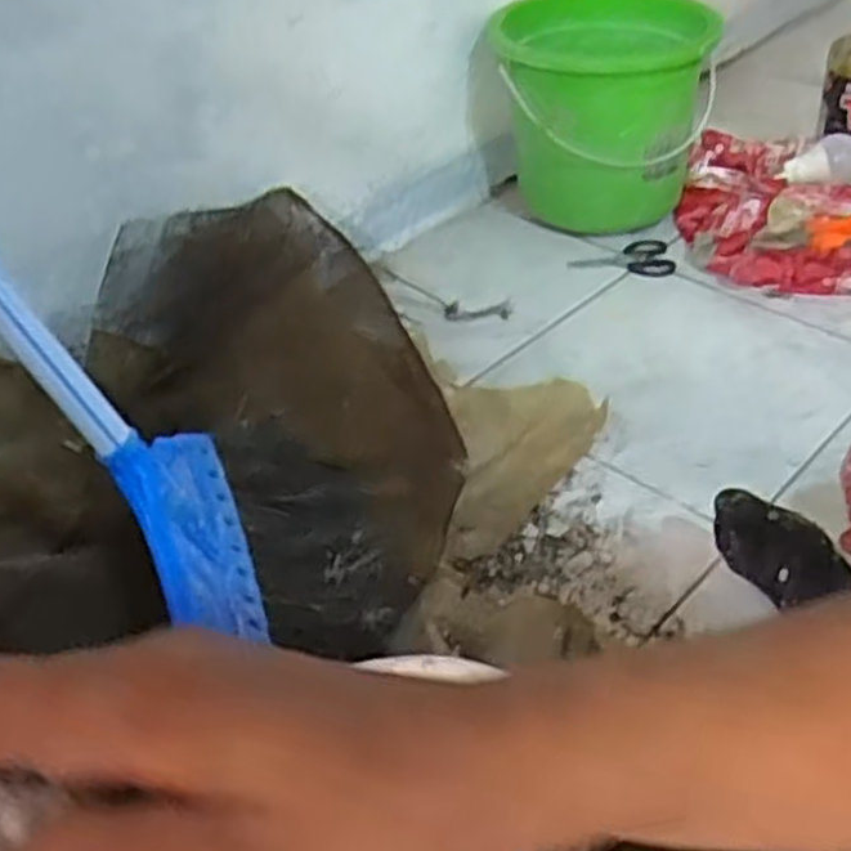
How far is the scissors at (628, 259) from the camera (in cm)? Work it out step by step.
Edge pixels: (572, 261), (675, 272)
Physical span across the view ~ 11.7 cm
Span in the image = sqrt((675 - 572)**2 + (272 - 261)**2) = 104 px
Focal length ~ 1020 px
Distance = focal length * physical span / span in the image = 1020 * 11.7 / 104 = 114.8 cm
